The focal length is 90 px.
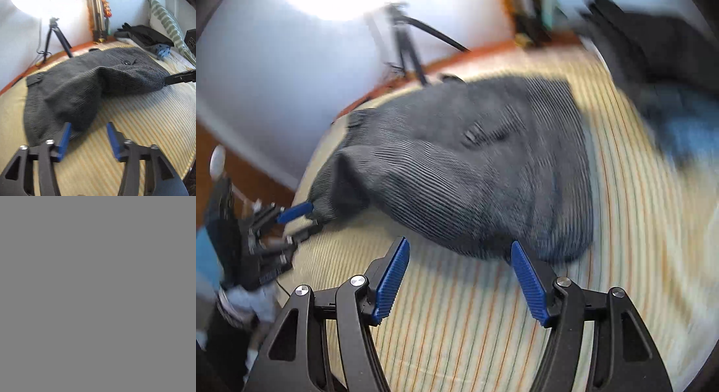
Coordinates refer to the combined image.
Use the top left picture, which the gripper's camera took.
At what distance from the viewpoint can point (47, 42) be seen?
279 millimetres

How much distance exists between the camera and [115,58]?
0.879 feet

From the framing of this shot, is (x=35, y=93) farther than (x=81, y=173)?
Yes

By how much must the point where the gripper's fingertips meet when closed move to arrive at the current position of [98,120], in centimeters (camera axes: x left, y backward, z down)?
(-1.3, -4.7, 0.6)

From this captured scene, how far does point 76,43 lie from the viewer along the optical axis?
0.408 meters

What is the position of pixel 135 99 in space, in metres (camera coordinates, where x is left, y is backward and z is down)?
(-0.086, -0.202, 0.003)

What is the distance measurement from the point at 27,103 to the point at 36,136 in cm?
10.9

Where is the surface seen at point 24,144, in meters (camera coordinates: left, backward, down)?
(0.164, -0.140, 0.106)

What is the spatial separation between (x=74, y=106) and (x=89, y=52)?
207 mm

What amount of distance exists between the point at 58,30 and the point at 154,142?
42.2cm

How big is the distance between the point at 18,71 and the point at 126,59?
0.465 m

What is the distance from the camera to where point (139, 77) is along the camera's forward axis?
0.485ft

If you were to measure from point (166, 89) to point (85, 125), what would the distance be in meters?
0.244

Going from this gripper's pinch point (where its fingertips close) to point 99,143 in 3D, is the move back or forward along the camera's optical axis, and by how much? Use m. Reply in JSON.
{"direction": "forward", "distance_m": 0.021}

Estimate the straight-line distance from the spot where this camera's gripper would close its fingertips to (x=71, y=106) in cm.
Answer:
4.4

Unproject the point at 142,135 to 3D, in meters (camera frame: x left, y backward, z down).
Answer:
(-0.087, -0.152, 0.070)

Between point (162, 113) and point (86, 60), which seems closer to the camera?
point (162, 113)

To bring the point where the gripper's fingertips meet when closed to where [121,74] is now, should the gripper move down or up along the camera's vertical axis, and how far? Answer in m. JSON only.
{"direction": "up", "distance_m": 0.077}

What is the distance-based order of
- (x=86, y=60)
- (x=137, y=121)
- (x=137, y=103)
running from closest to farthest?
1. (x=137, y=121)
2. (x=137, y=103)
3. (x=86, y=60)

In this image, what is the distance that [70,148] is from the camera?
0.472 ft

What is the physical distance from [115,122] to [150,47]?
33.2cm

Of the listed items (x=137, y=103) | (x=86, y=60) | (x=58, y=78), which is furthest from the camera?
(x=86, y=60)

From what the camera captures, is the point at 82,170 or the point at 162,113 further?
the point at 162,113

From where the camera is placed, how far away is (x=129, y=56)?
26.0 centimetres

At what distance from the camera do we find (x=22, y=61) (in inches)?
11.63

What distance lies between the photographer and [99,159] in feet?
0.434

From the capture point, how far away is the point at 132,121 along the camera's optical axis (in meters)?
0.171
